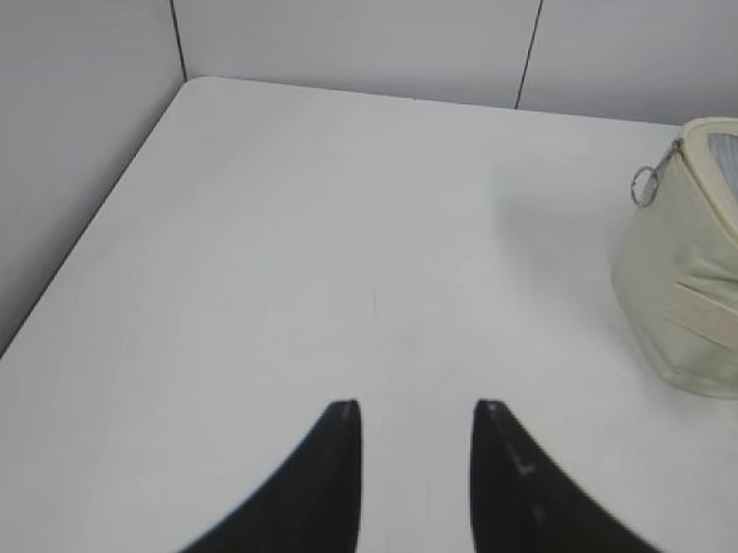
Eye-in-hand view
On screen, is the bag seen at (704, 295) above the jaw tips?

Yes.

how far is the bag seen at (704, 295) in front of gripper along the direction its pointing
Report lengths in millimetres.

Approx. 254 millimetres.

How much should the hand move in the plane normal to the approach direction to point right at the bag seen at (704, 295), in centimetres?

Right 18.0 centimetres; down 7.2 centimetres.

